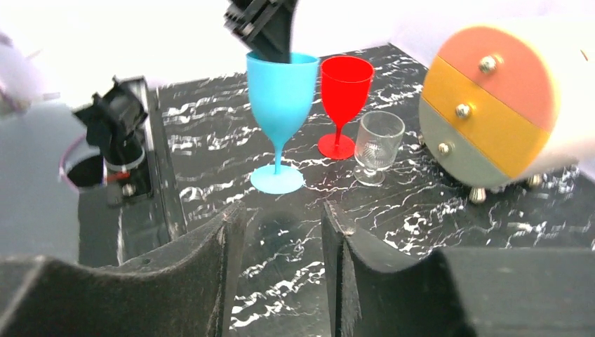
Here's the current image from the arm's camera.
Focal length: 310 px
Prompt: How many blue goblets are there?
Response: One

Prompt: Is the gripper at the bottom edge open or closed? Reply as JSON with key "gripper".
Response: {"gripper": "open"}

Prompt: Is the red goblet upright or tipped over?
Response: Upright

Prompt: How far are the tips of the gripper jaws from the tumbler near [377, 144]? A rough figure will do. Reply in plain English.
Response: 0.34 m in a straight line.

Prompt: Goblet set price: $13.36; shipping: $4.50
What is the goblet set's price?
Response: $13.36

